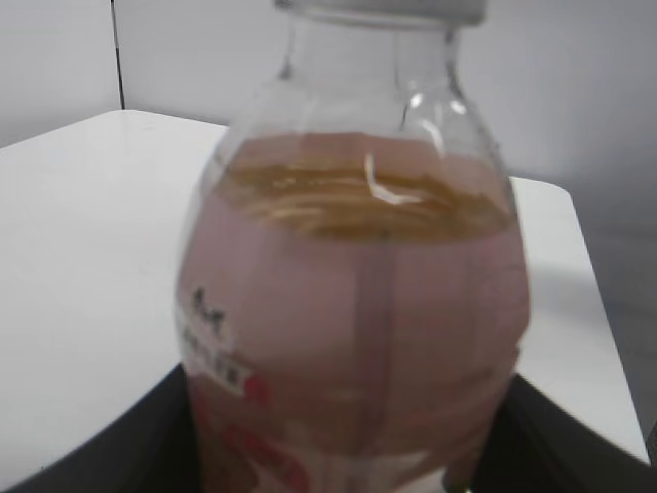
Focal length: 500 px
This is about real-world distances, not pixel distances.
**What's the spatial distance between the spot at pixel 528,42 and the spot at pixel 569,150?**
11.7cm

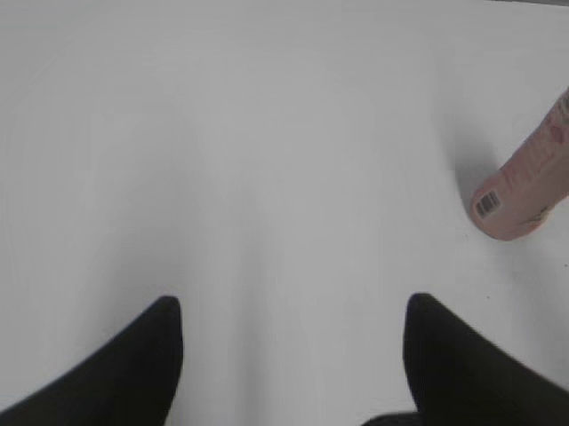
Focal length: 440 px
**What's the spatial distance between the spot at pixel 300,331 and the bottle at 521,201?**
22.0cm

